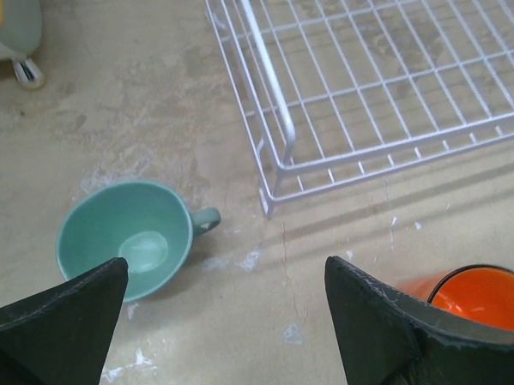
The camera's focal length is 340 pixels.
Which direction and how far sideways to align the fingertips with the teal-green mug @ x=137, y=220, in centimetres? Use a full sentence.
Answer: In the left-right direction, the teal-green mug @ x=137, y=220 is displaced from the claw by 7.9 centimetres to the left.
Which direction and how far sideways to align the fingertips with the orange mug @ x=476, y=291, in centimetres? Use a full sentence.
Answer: In the left-right direction, the orange mug @ x=476, y=291 is displaced from the claw by 17.8 centimetres to the right.
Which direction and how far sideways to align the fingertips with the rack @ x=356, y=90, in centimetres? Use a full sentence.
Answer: In the left-right direction, the rack @ x=356, y=90 is displaced from the claw by 12.9 centimetres to the right.
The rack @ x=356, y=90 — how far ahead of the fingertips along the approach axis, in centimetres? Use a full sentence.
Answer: The remaining forward travel before the fingers are even with the rack @ x=356, y=90 is 24.6 centimetres.
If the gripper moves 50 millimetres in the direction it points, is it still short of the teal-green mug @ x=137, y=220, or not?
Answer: Yes.
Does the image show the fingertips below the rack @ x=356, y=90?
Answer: Yes.
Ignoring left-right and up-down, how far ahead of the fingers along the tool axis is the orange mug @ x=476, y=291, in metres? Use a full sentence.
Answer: For the fingertips to be even with the orange mug @ x=476, y=291, the arm must advance 0.034 metres.
